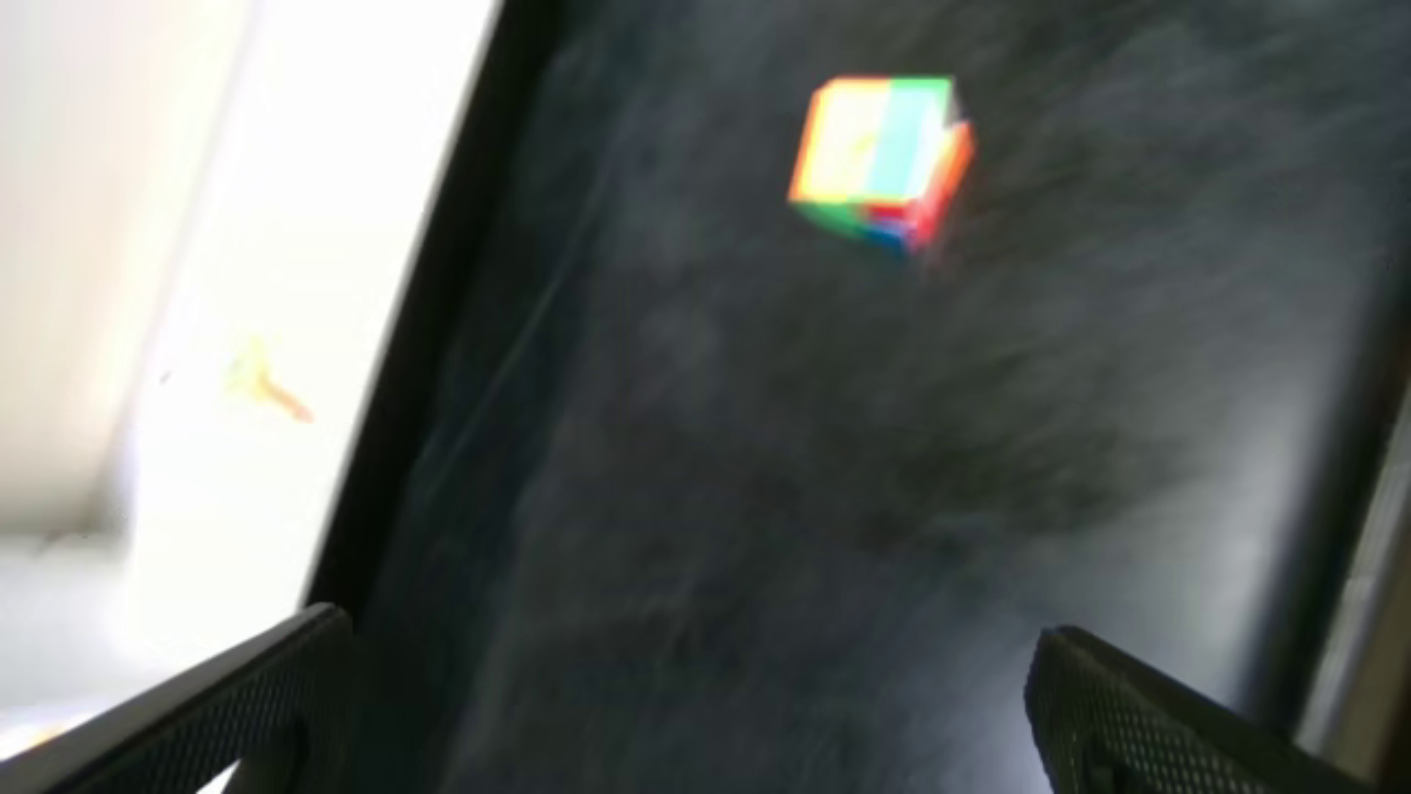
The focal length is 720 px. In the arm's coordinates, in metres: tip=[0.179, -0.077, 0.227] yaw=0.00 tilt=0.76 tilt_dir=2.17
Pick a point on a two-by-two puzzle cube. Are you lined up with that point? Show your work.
Two-by-two puzzle cube: at (889, 142)
Going straight down, the gripper lands at: (963, 538)
Gap right in the image ≈ -0.020 m
Gap up in the image ≈ 0.155 m
Image right, in the arm's axes = (cos(yaw), sin(yaw)) = (cos(0.00), sin(0.00)) = (1.000, 0.000)
Image up, in the arm's axes = (-sin(yaw), cos(yaw)) = (0.000, 1.000)
Move = gap right × image right + gap up × image up = -0.020 × (1.000, 0.000) + 0.155 × (0.000, 1.000) = (-0.020, 0.155) m
New position = tip + move = (0.179, -0.077) + (-0.020, 0.155) = (0.159, 0.078) m
Distance to move = √((-0.020)² + 0.155²) = 0.156 m
Lined up (within 0.02 m)? 0.156 ≥ 0.02, so no
